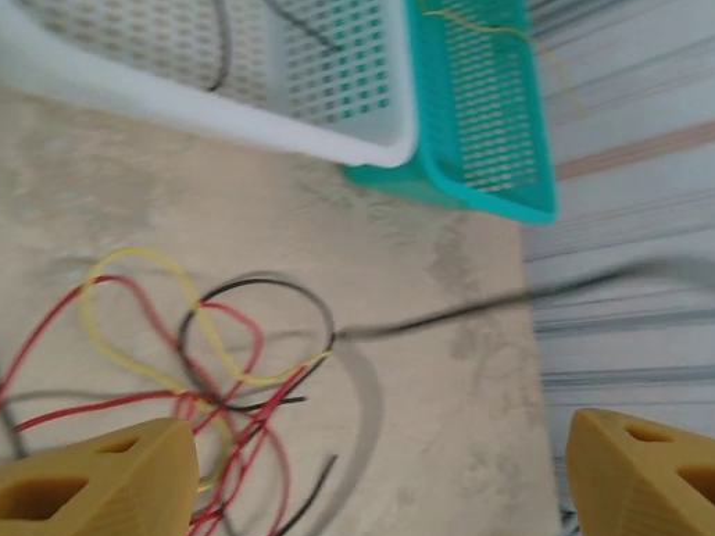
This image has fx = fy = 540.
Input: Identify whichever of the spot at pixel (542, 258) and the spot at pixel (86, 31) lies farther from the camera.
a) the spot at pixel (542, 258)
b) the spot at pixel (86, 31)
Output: a
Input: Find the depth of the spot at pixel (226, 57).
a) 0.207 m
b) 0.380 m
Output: b
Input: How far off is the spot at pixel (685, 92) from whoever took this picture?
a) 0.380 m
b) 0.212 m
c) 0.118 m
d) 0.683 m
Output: d
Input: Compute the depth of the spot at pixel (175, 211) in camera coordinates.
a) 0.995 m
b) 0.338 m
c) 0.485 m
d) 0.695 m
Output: b
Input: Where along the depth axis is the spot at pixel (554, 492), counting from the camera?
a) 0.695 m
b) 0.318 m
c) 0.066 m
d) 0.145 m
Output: a
